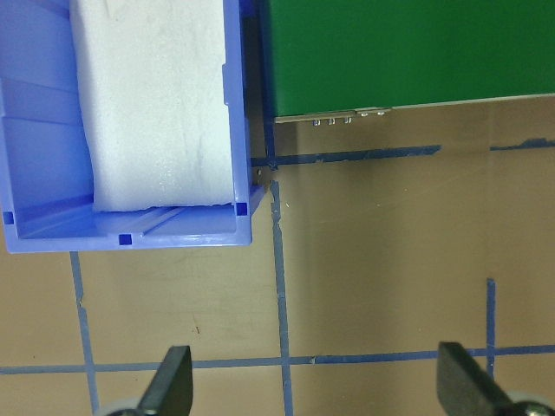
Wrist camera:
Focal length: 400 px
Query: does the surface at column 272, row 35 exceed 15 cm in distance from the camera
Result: Yes
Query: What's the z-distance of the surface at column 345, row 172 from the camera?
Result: That's 44.5 cm.
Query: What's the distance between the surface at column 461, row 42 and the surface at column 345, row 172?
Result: It comes to 16.6 cm.
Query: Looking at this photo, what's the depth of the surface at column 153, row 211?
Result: It's about 41.8 cm away.
